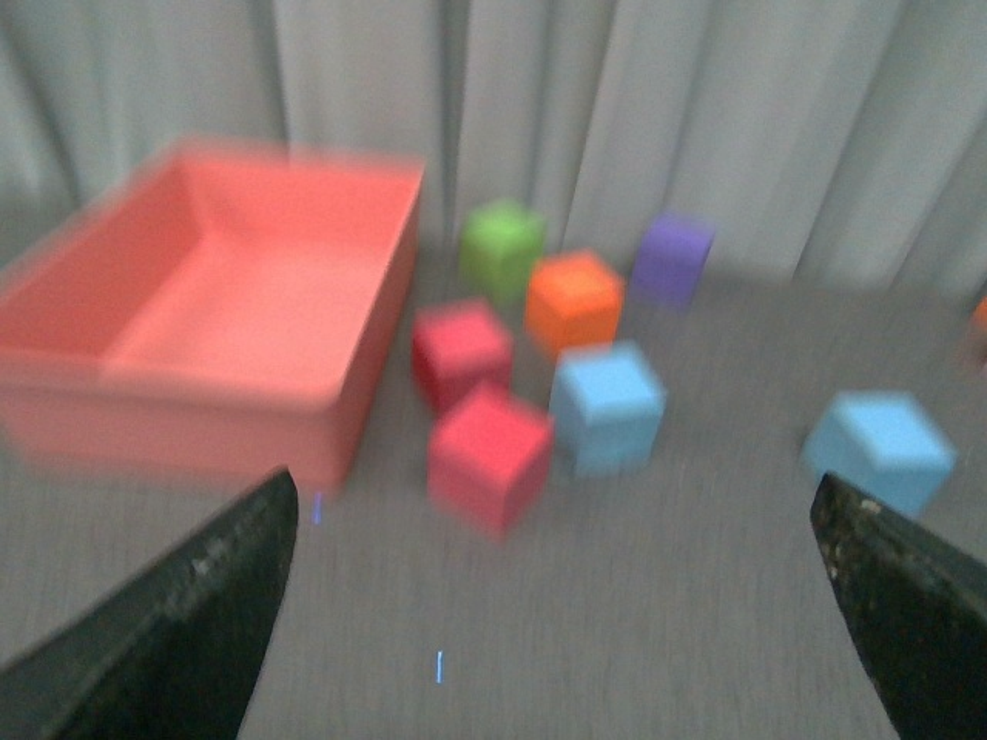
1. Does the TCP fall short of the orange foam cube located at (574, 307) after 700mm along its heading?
no
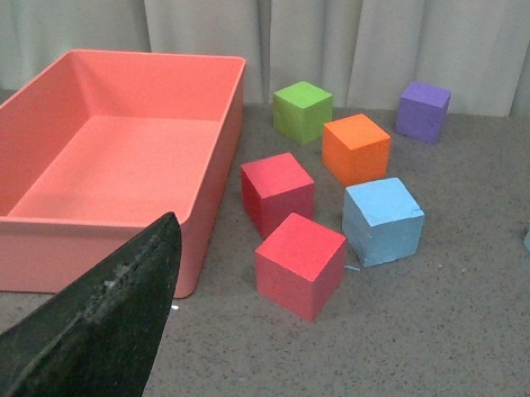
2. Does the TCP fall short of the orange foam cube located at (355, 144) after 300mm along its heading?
yes
